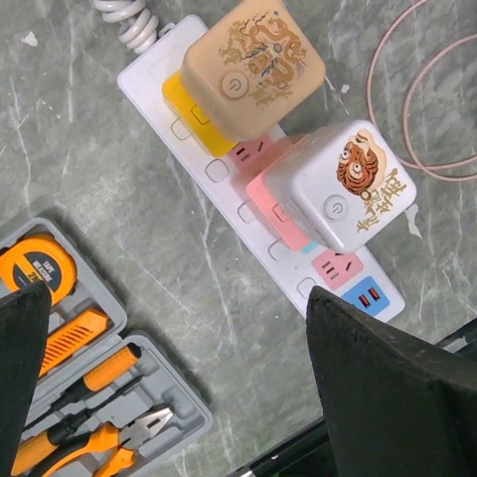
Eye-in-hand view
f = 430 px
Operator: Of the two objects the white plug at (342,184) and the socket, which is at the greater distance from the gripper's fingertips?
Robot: the socket
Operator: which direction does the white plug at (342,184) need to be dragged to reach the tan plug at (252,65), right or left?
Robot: left
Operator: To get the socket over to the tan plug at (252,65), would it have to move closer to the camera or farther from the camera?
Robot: closer
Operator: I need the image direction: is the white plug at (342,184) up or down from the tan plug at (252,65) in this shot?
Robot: down
